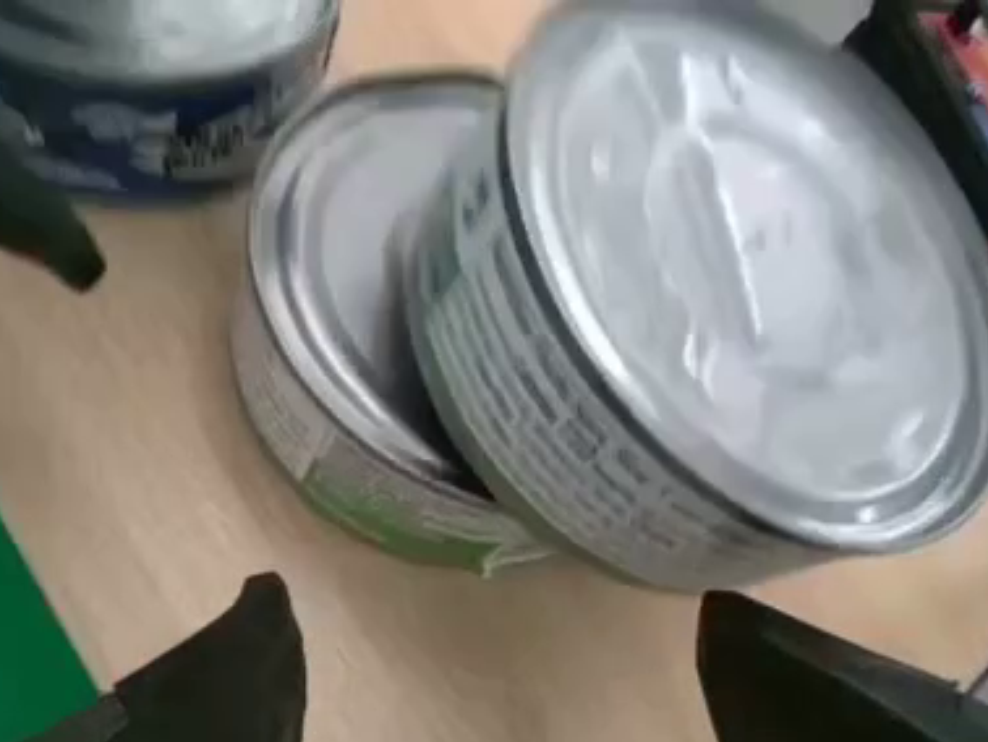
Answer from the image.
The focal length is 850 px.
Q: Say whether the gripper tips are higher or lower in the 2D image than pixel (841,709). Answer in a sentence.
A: The gripper tips are higher in the 2D image.
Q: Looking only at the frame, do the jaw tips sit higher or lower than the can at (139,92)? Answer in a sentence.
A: The jaw tips are lower in the frame.
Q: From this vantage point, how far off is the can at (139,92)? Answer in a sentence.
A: Looking through the camera, the can at (139,92) is about 13.7 cm away.
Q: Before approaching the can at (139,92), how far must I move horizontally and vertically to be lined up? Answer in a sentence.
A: In the wrist camera view, aligning the jaws with the can at (139,92) takes a move of 5.8 cm left and 6.6 cm up.
